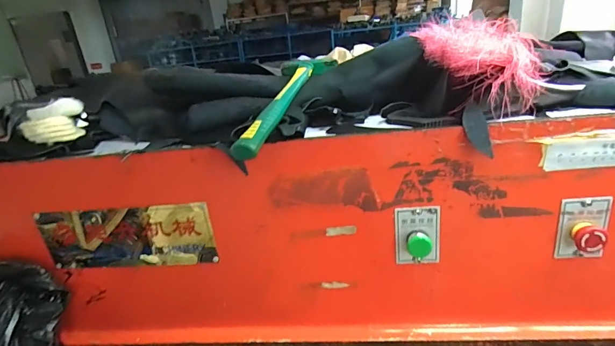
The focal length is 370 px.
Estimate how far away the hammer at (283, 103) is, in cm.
54.3
